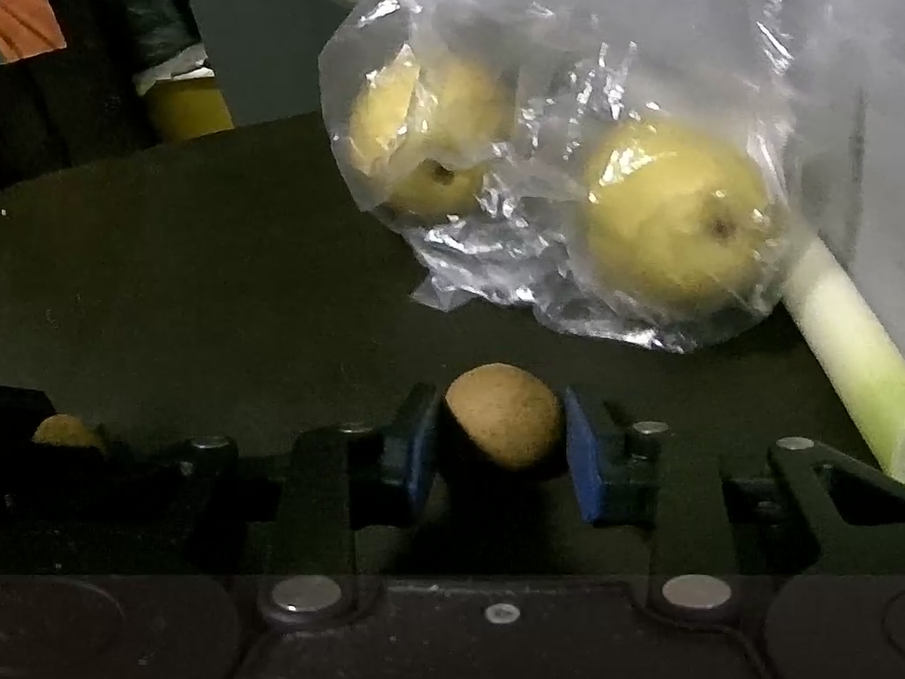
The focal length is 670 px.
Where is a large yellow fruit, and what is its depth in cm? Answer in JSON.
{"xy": [680, 224], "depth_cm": 16.3}
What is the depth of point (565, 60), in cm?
17.1
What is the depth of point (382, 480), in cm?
9.7
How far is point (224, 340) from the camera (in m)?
0.212
